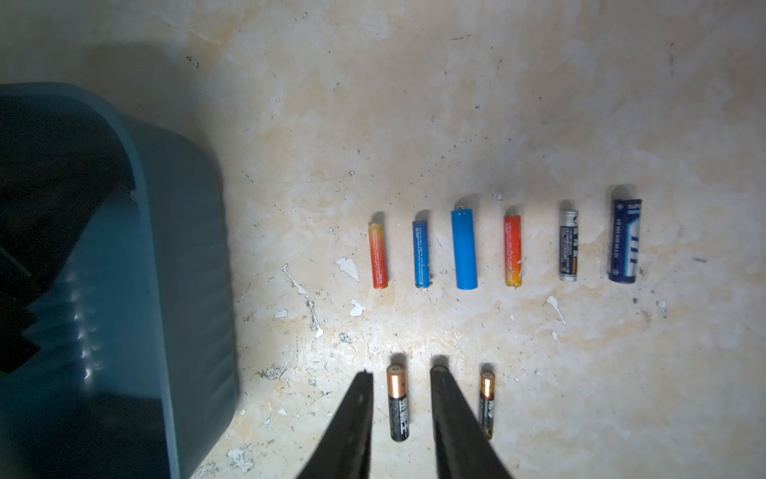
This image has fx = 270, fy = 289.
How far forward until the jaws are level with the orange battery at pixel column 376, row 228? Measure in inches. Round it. 4 inches
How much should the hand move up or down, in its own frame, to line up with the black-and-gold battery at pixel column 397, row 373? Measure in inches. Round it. down 3 inches
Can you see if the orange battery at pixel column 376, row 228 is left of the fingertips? yep
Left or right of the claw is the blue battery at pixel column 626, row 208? right
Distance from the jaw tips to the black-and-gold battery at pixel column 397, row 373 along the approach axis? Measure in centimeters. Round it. 6 centimeters
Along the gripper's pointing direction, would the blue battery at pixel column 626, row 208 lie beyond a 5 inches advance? nope
